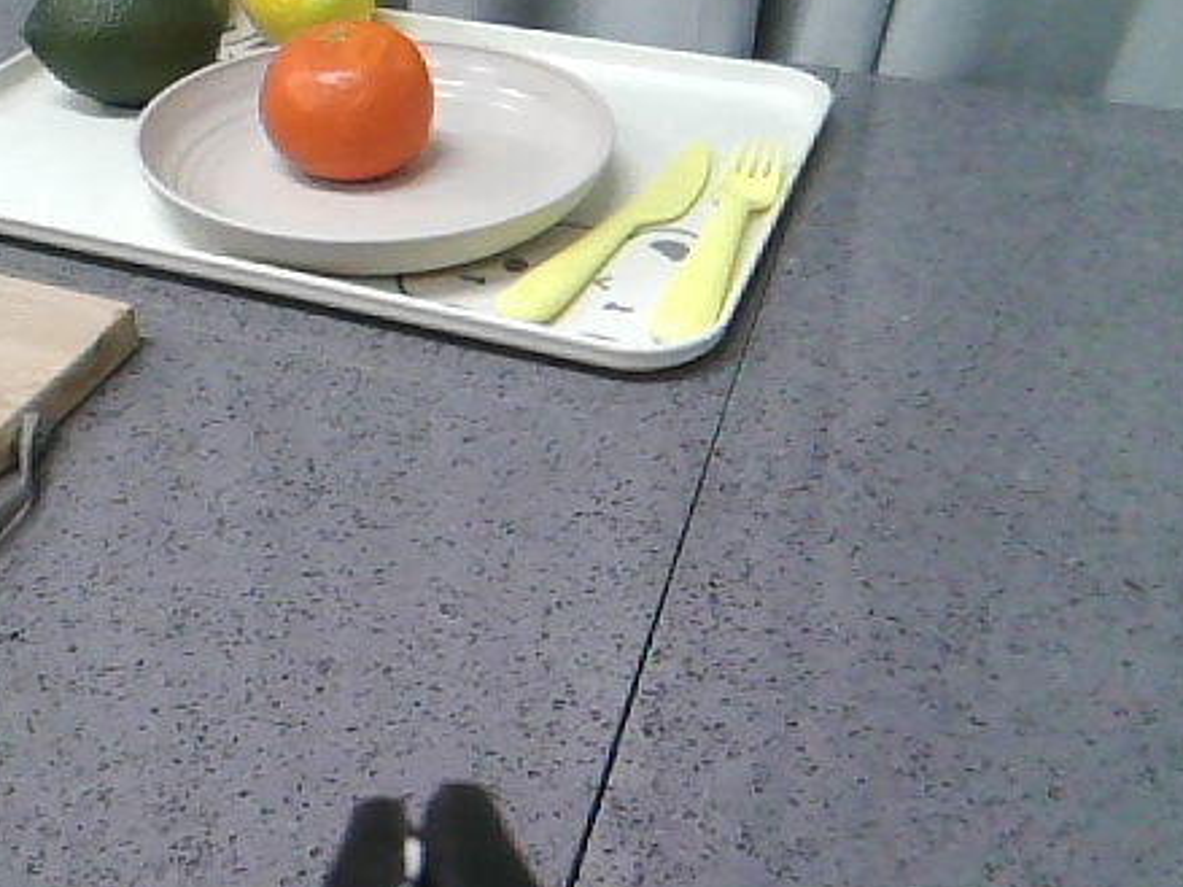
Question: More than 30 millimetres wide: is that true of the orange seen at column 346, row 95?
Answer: Yes

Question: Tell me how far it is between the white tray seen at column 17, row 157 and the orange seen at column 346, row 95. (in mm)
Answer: 165 millimetres

